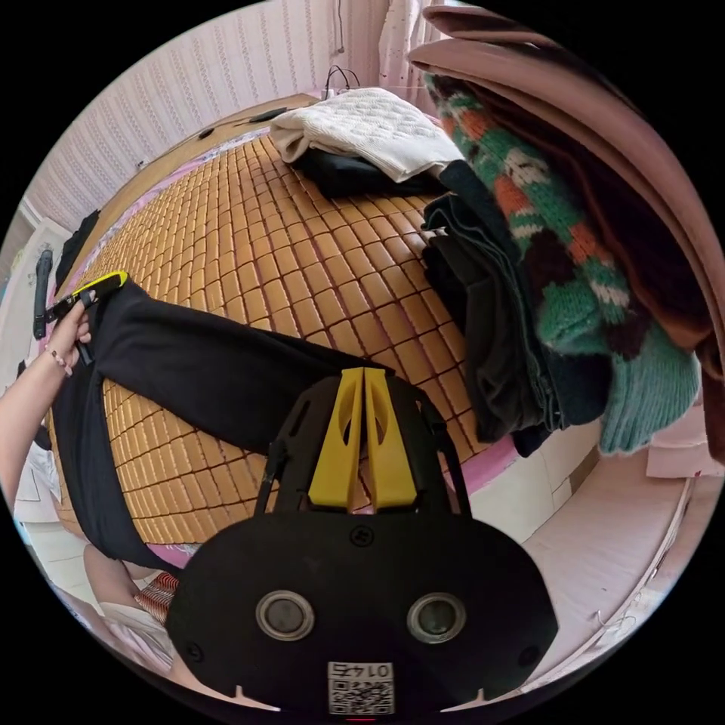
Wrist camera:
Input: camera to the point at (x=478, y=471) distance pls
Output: 175 mm
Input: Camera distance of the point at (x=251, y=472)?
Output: 169 mm
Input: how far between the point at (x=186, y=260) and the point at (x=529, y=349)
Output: 423 mm
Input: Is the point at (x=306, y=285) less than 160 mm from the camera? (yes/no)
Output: No
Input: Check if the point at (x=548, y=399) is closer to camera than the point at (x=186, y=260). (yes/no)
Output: Yes
